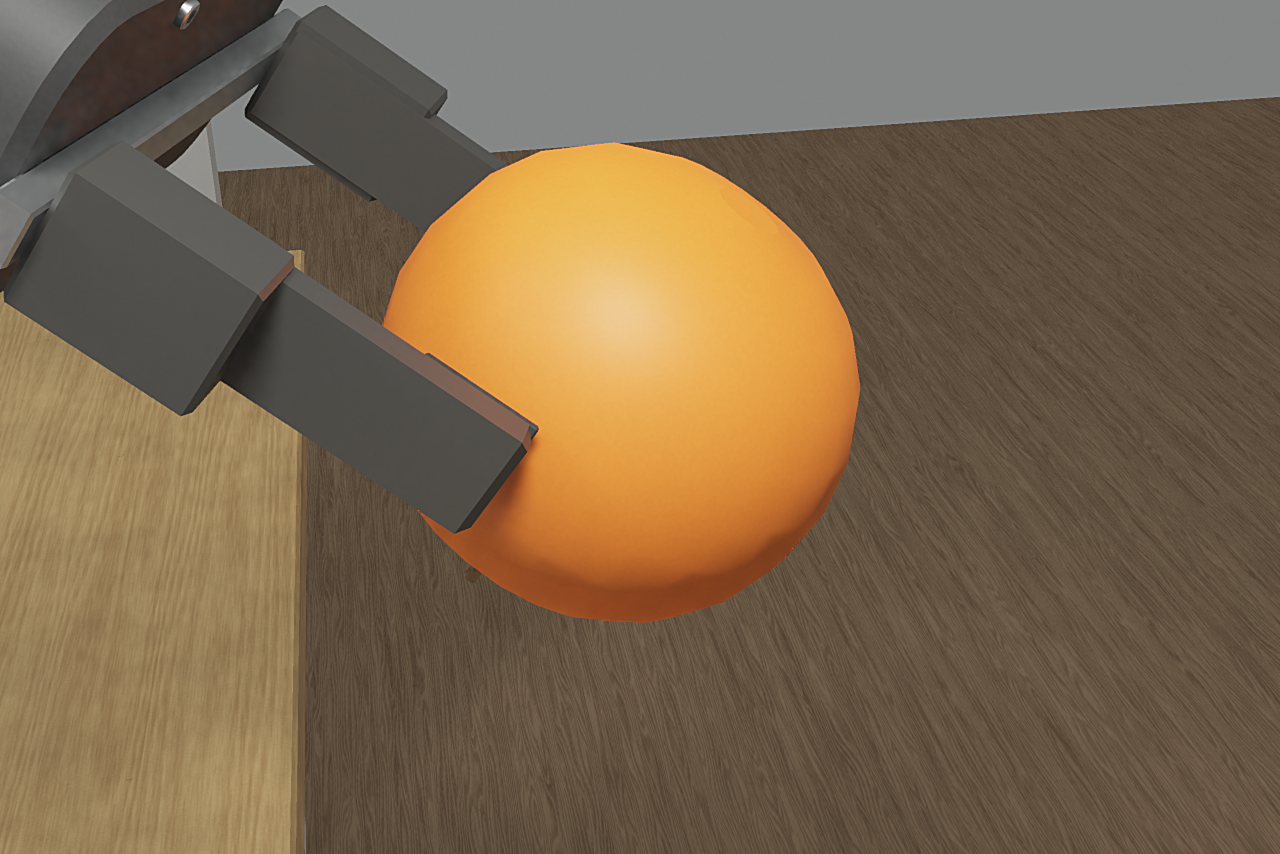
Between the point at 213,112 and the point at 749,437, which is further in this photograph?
the point at 213,112

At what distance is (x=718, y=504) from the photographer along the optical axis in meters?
0.261

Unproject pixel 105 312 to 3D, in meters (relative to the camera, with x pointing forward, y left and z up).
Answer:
(0.233, 0.072, 0.015)

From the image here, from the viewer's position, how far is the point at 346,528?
8.820ft

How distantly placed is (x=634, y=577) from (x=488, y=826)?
1.842 metres

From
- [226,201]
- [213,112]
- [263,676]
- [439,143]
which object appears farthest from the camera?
[226,201]

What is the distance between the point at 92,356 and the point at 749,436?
0.095 m

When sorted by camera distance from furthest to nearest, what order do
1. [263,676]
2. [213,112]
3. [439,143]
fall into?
[263,676] > [439,143] > [213,112]

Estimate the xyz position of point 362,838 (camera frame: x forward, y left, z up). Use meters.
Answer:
(2.030, 0.326, -0.484)

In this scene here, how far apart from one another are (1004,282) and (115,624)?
117.32 inches

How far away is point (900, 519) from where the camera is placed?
8.786ft

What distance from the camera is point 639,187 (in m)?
0.268

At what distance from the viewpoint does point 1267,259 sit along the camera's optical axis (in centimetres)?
362.9

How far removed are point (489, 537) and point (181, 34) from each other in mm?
91

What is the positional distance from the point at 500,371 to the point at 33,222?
2.70 inches

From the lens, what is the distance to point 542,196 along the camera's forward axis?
267 millimetres

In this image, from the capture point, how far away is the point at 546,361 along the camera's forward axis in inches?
10.01

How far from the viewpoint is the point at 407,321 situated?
271 millimetres

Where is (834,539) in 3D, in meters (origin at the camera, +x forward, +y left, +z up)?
(2.627, -0.296, -0.171)

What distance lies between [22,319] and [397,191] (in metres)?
0.814

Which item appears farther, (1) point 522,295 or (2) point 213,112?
(2) point 213,112

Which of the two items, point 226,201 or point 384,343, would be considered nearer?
point 384,343

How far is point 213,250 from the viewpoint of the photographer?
231mm
